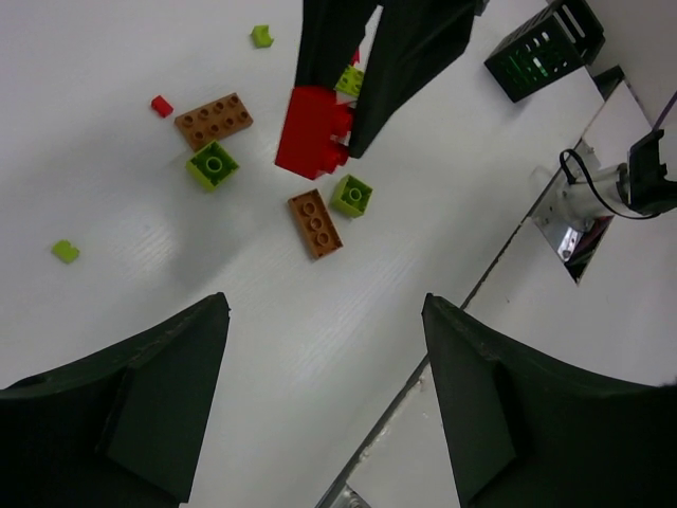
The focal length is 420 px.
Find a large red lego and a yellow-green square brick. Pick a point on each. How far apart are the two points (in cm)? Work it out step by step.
Large red lego: pixel (311, 150), depth: about 16.4 cm
Yellow-green square brick: pixel (209, 166), depth: about 36.4 cm
Offset across the image: about 11.0 cm
Depth offset = 36.4 - 16.4 = 20.0 cm
Distance = sqrt(offset across the image^2 + depth offset^2) = sqrt(11.0^2 + 20.0^2) = 22.8 cm
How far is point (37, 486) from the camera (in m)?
0.062
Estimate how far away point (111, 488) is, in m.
0.077
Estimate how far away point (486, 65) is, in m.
0.574
